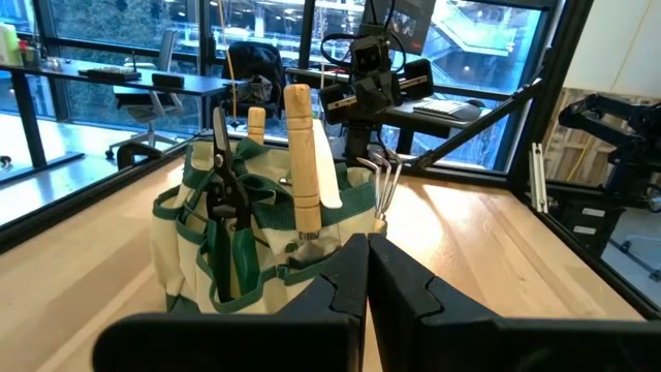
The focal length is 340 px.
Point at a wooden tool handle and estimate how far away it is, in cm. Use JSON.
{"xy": [296, 92], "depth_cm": 19.6}
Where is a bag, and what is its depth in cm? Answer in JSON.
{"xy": [228, 272], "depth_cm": 24.5}
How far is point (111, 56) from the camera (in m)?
3.454
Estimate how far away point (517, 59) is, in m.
3.242
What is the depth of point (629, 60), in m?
2.657
